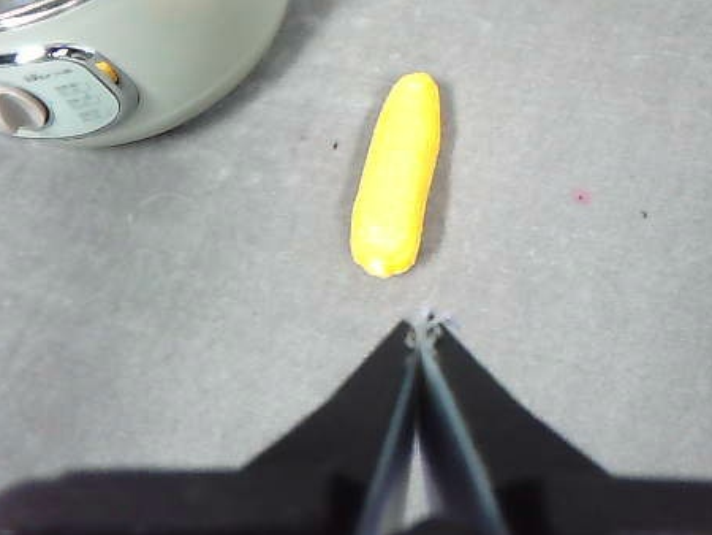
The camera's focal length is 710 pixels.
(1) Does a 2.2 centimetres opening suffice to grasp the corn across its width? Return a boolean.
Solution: false
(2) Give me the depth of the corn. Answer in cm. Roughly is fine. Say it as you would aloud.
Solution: forty-one centimetres
